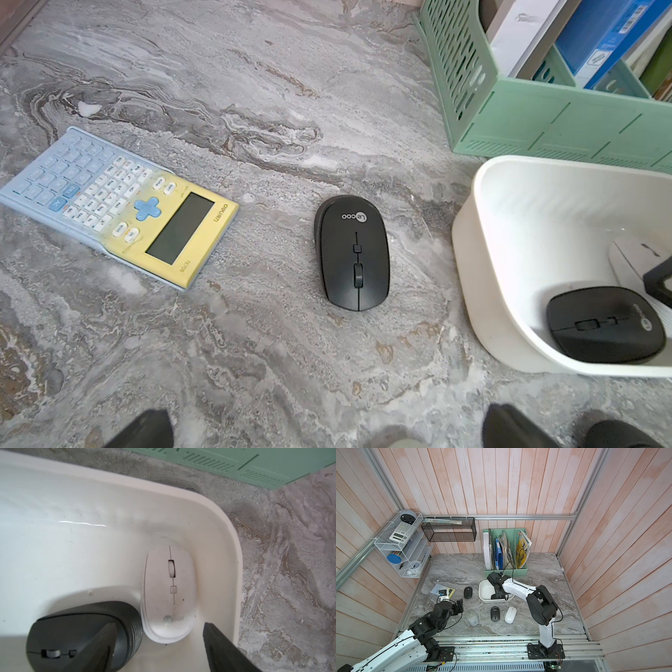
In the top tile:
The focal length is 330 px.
Measured end to end, the loose black mouse seen at (351, 253) is approximately 9 cm.
The span of the loose black mouse seen at (351, 253) from edge to edge is 6 cm.
Seen from the camera, the pastel blue-and-yellow calculator seen at (116, 206) lies at a depth of 26 cm.
